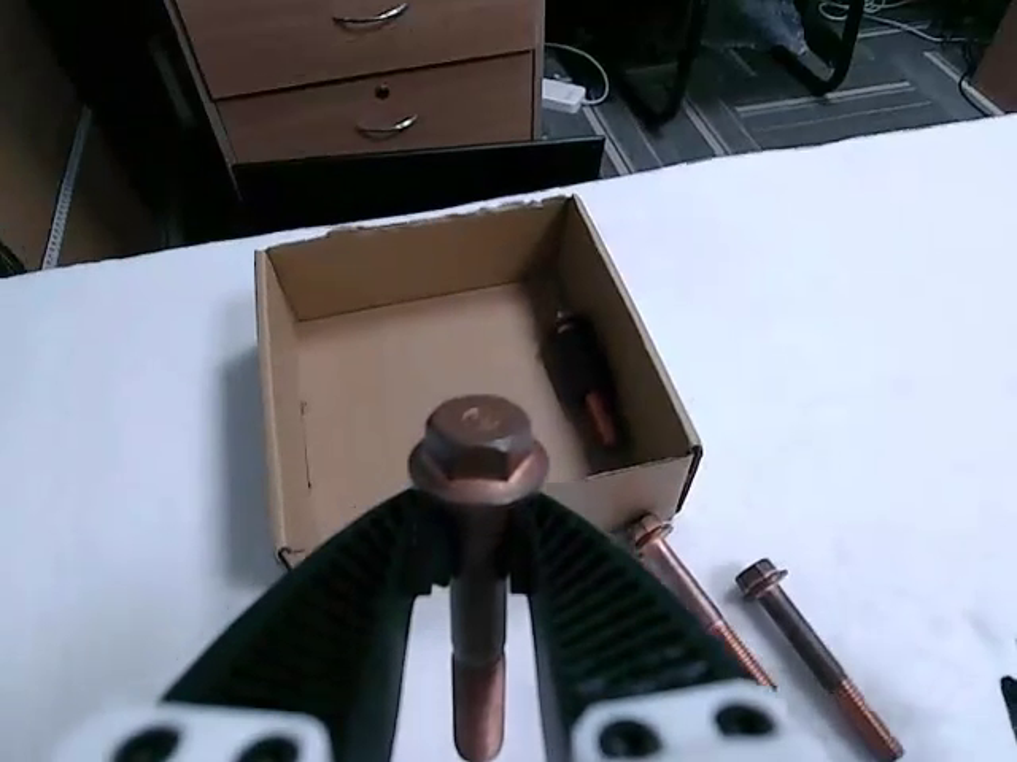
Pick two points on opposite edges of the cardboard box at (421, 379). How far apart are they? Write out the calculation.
Physical size ~ 15.4 cm
Edge pixels: (264, 394), (656, 357)
Size in the image = sqrt((656 - 264)**2 + (394 - 357)**2) = 394 px
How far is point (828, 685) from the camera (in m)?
0.251
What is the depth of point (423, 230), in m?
0.344
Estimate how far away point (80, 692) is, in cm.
26.1
